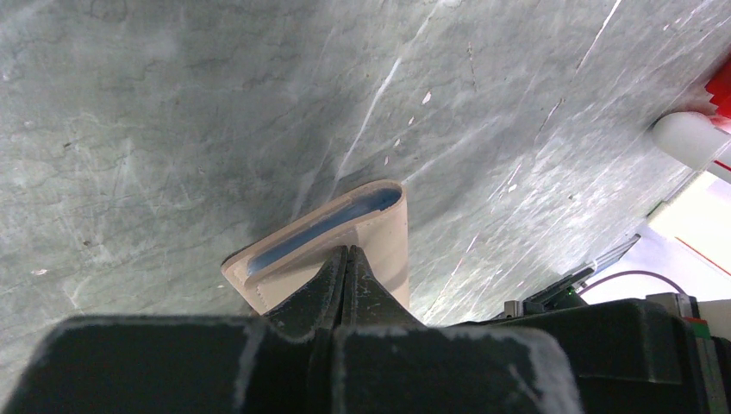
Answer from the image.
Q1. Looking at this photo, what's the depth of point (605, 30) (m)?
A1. about 0.180 m

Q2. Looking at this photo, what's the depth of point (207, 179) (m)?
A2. about 0.115 m

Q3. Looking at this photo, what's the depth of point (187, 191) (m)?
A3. about 0.114 m

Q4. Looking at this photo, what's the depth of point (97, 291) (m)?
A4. about 0.121 m

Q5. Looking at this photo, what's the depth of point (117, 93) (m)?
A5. about 0.086 m

